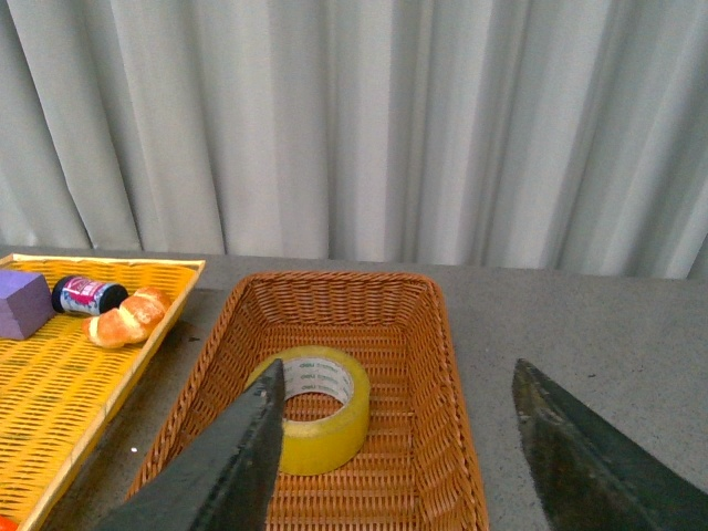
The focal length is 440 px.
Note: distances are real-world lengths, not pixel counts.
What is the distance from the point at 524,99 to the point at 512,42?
7.7cm

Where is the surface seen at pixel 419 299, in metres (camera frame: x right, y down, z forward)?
(0.078, 0.034, 0.530)

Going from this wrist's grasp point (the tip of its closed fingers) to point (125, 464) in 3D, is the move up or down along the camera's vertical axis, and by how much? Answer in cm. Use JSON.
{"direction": "down", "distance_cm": 15.0}

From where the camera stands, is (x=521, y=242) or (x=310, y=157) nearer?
(x=310, y=157)

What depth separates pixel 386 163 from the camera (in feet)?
2.08

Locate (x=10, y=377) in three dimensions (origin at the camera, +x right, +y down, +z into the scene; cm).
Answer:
(-37.2, 11.5, 47.1)

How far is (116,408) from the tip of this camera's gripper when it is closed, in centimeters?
39.5

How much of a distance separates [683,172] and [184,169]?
720 millimetres

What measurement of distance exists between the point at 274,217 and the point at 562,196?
0.43 metres

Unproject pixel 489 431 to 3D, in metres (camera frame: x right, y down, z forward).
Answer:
(0.129, 0.154, 0.420)

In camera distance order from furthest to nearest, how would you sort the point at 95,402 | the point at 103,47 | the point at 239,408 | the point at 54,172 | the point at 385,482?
the point at 54,172, the point at 103,47, the point at 95,402, the point at 385,482, the point at 239,408

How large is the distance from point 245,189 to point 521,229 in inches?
17.03

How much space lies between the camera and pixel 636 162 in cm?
60.6

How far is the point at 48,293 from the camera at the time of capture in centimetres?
55.4

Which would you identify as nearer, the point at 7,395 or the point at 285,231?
the point at 7,395

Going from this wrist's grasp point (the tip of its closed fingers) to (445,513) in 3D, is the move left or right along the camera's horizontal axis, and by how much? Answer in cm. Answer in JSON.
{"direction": "right", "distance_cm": 5.6}

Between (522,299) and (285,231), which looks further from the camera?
(285,231)

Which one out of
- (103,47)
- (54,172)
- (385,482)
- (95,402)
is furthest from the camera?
(54,172)

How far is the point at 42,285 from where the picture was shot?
54.5 cm

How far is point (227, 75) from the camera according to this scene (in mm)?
584

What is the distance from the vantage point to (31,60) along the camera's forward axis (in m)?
0.56

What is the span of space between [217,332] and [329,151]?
0.33 m

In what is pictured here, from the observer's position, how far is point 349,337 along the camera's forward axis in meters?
0.52

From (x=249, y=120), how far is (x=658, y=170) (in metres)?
0.57

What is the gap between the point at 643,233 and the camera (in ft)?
2.21

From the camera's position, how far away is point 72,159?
634mm

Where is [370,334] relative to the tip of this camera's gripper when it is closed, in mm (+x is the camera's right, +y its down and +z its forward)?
(10, 54, 430)
